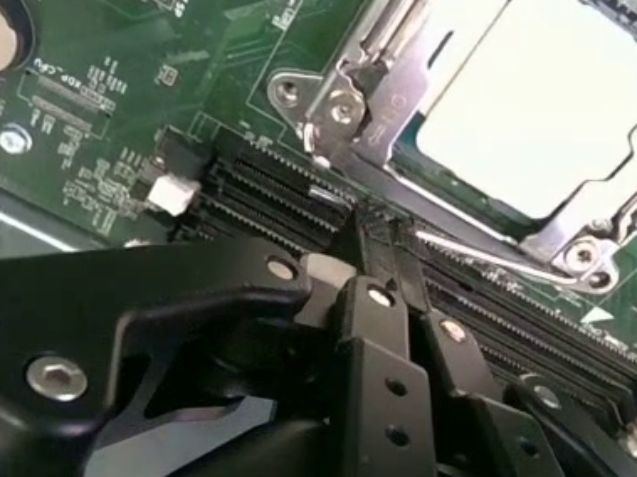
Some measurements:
300 mm — is the cpu cover at (373,54) closer than that to the camera? Reply YES or NO.
Answer: YES
Please report the distance between the lens and the spot at (47,62). Give it in millimeters.
Answer: It's about 157 mm away.
camera to the spot at (446,419) distance pls
Give it in millimeters.
Answer: I'd estimate 103 mm.
From where the camera sits, does the spot at (128,26) lie nearer than the spot at (373,281)? Reply YES or NO.
Answer: NO
If I'm looking through this camera, how far away is the spot at (458,133), in millimeters?
Answer: Around 149 mm.
is the spot at (508,311) nearer to camera compared to the spot at (113,358)
Reply YES or NO.
Answer: NO
